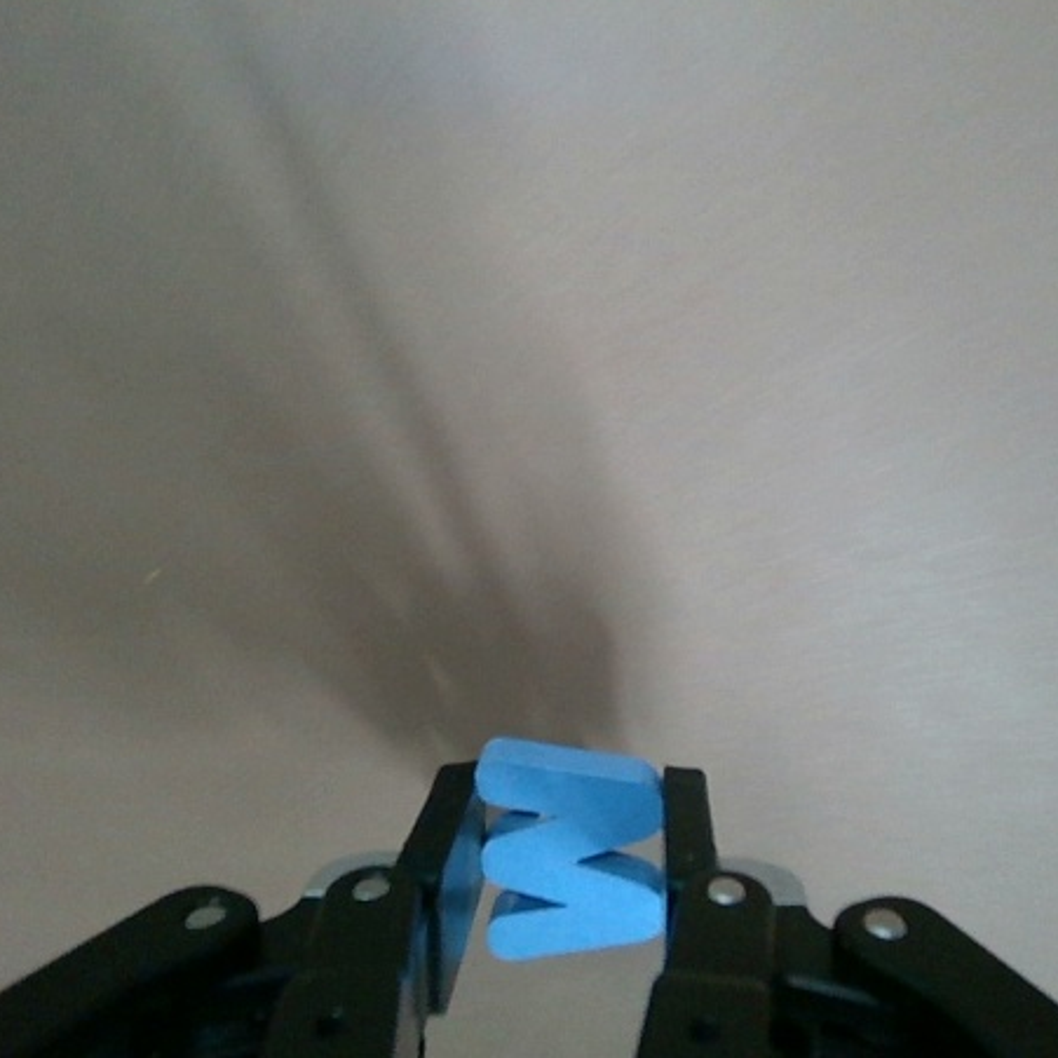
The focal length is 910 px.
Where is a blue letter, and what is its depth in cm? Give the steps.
Location: (566, 855)
Endpoints: (562, 747), (583, 950)
Size in pixels = sqrt((583 - 562)^2 + (950 - 747)^2) = 204 px
Actual size ≈ 3.6 cm
Depth = focal length * actual size / size in pixels = 910 * 3.6 / 204 = 16.1 cm
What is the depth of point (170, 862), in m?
0.182
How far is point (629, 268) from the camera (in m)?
0.166
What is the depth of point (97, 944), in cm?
10.4
